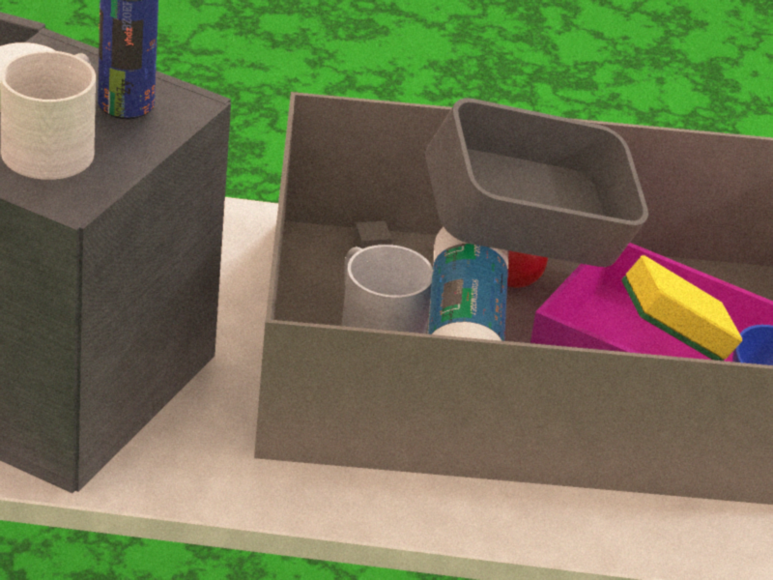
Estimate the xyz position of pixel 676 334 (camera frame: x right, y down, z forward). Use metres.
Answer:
(0.283, 0.044, 2.251)

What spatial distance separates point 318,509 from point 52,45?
51.7 cm

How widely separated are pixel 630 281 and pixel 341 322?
33.4 cm

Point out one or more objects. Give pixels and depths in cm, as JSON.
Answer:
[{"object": "mug", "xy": [386, 289], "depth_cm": 241.7}]

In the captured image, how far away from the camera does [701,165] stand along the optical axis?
8.243 feet

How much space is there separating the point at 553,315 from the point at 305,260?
11.34 inches

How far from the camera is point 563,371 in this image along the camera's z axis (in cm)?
218.3

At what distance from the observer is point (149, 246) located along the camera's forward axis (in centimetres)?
214.4

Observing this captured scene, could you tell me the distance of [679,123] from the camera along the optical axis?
402.8cm

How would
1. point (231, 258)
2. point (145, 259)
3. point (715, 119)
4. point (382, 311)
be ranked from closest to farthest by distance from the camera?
point (145, 259), point (382, 311), point (231, 258), point (715, 119)

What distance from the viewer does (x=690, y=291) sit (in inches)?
89.93

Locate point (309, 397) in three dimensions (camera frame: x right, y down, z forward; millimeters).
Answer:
(-73, 103, 2211)

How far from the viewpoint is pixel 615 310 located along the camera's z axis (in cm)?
249.5

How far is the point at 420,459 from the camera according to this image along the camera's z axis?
2.255 metres

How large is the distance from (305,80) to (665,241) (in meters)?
1.548

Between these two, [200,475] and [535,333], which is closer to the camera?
[200,475]

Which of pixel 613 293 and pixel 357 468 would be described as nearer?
pixel 357 468

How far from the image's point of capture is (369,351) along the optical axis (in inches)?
85.62
